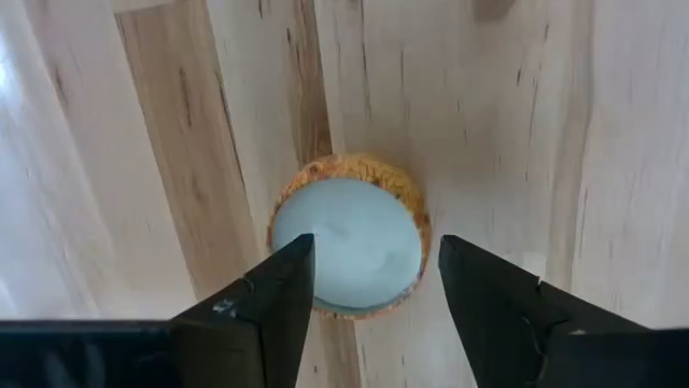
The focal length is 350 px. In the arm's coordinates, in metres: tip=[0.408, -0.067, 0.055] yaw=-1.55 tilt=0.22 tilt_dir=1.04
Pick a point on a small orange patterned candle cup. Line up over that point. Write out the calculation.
Small orange patterned candle cup: at (350, 233)
Going straight down, the gripper lands at: (382, 245)
Offset right in the picture: about -0.011 m
Offset up in the picture: about 0.004 m
Picture right, in the arm's axes = (cos(yaw), sin(yaw)) = (cos(-1.55), sin(-1.55)) = (0.021, -1.000)
Picture up, in the arm's axes = (-sin(yaw), cos(yaw)) = (1.000, 0.021)
Move = offset right * picture right + offset up * picture up = -0.011 * (0.021, -1.000) + 0.004 * (1.000, 0.021) = (0.004, 0.011) m
Goal = tip + move = (0.408, -0.067) + (0.004, 0.011) = (0.412, -0.056) m
Length of the move = sqrt(0.004^2 + 0.011^2) = 0.012 m
Lined up before the move (within 0.02 m)? 0.012 < 0.02, so yes
